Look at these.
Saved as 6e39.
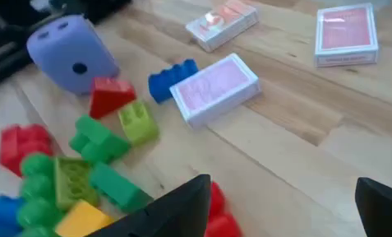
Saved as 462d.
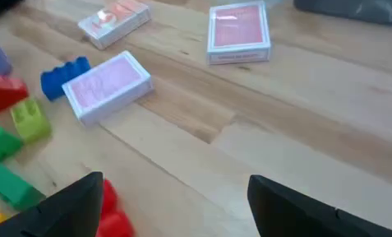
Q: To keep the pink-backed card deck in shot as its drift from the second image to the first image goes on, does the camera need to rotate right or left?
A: right
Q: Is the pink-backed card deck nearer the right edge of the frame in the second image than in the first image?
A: no
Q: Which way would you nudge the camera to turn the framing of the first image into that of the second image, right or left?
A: right
